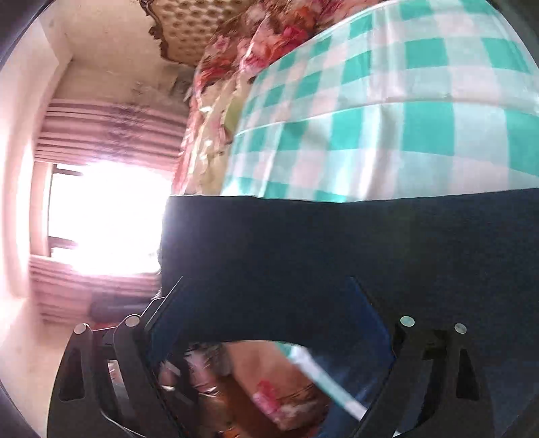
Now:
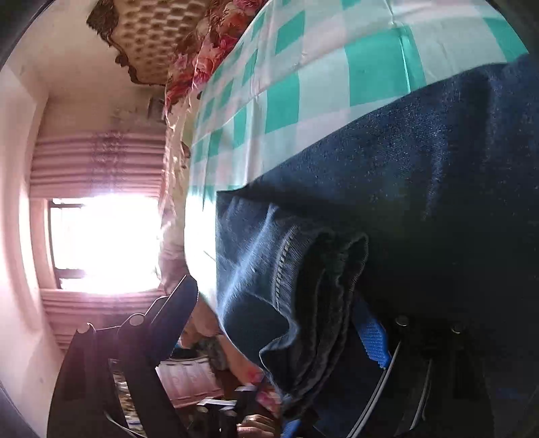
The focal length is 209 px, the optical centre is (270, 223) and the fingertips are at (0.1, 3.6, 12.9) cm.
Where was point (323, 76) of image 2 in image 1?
[483, 125]
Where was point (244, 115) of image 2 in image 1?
[357, 117]
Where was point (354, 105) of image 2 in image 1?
[513, 169]
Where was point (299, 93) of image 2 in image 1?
[455, 127]
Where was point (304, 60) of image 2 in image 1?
[457, 96]
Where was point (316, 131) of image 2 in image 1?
[481, 179]
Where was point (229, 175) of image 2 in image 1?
[321, 178]
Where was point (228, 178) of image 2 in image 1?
[318, 182]
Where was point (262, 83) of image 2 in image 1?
[388, 91]
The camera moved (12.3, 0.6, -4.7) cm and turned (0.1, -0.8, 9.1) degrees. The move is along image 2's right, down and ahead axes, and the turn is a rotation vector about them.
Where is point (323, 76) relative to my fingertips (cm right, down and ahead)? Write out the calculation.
In image 1: (483, 125)
Lens distortion: too large to triangulate
Depth ≈ 13.1 cm
Right of the camera ≈ 4.1 cm
Down from the camera ≈ -11.6 cm
From the fingertips = (right, down, depth) - fingertips = (4.1, -11.6, 13.1) - (0.1, 3.6, 12.9) = (4.0, -15.2, 0.2) cm
Between the fingers? no
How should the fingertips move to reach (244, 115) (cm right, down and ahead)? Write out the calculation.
In image 1: (357, 117)
Lens distortion: too large to triangulate
Depth ≈ 26.1 cm
Right of the camera ≈ -3.7 cm
Down from the camera ≈ -15.2 cm
From the fingertips = (right, down, depth) - fingertips = (-3.7, -15.2, 26.1) - (0.1, 3.6, 12.9) = (-3.8, -18.8, 13.2) cm
Between the fingers? no
